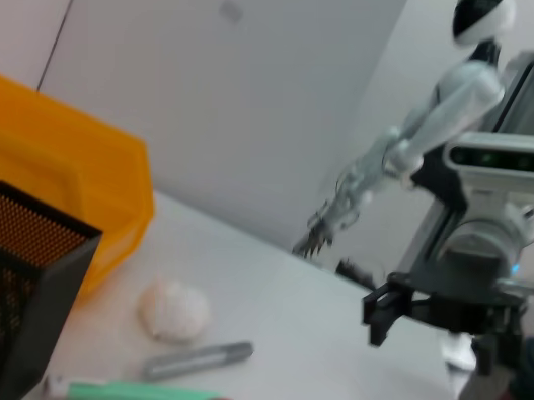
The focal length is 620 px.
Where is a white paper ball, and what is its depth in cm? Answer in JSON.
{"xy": [173, 309], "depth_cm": 47.5}
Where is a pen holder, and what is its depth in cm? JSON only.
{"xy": [37, 272], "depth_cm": 30.0}
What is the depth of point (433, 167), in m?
1.98
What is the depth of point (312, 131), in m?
0.81
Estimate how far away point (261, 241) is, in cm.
79.1
